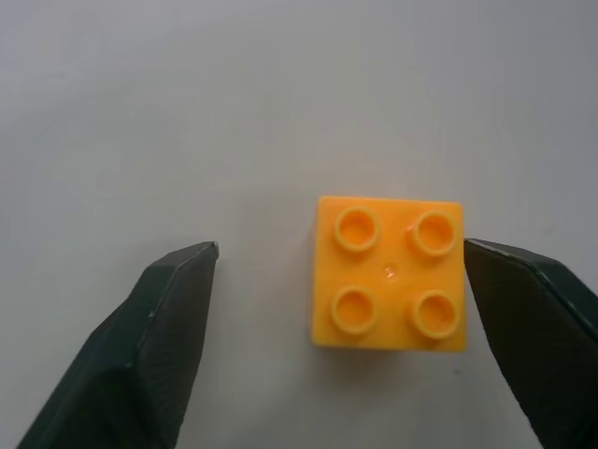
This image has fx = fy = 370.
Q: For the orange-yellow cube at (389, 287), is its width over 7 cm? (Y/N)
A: N
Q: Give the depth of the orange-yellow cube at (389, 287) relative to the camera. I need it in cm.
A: About 8.4 cm
